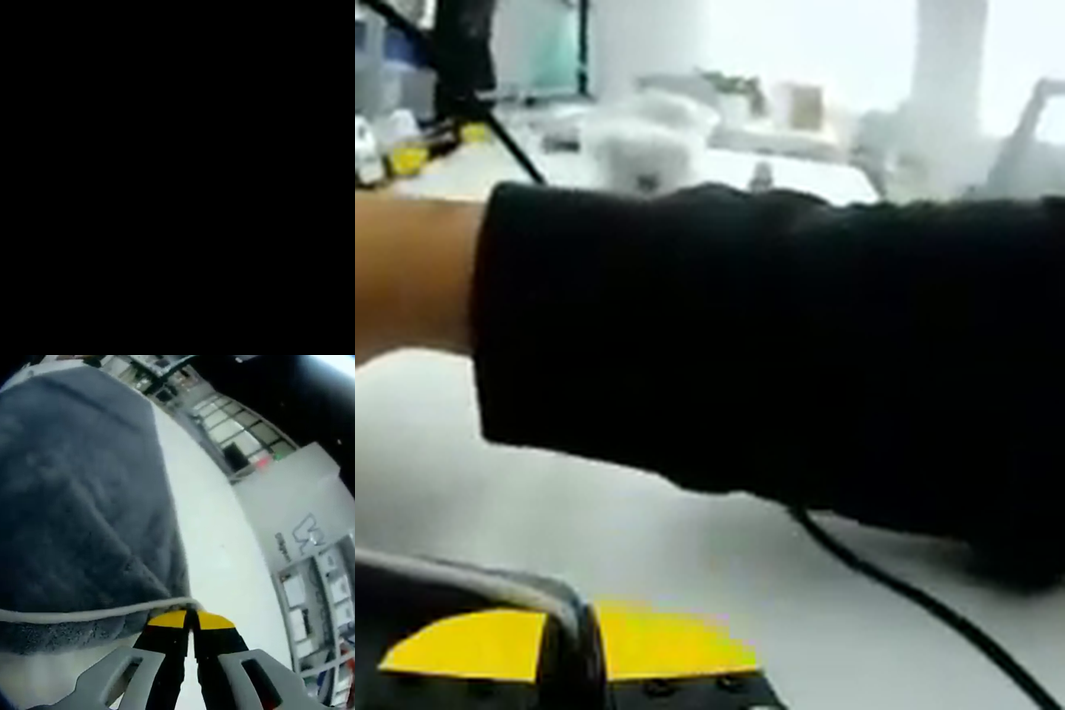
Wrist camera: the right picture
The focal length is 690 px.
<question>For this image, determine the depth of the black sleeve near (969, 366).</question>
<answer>approximately 178 mm</answer>
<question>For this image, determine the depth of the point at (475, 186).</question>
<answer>approximately 804 mm</answer>
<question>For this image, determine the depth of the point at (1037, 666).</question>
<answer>approximately 173 mm</answer>
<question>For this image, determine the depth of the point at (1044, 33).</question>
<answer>approximately 4693 mm</answer>
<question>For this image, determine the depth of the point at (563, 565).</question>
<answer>approximately 197 mm</answer>
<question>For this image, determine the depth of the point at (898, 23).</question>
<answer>approximately 4933 mm</answer>
